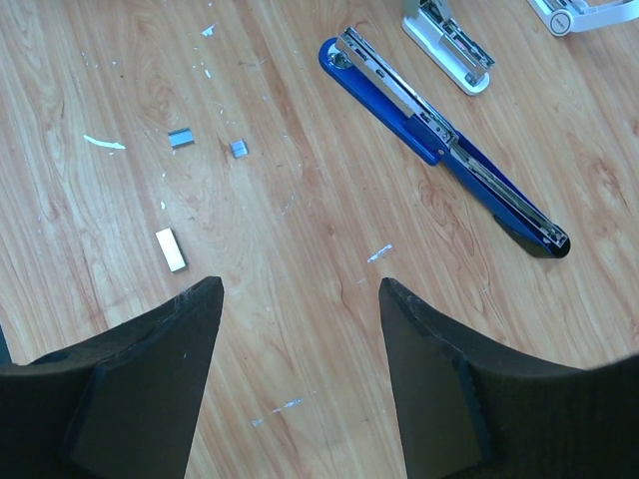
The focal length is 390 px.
* **lateral correction for the white scuff near (92, 140):** left
* **the blue stapler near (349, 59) distance along gripper axis:** 26.7 centimetres
* **approach-axis distance from the gripper tips to the white scuff near (92, 140):** 18.5 centimetres
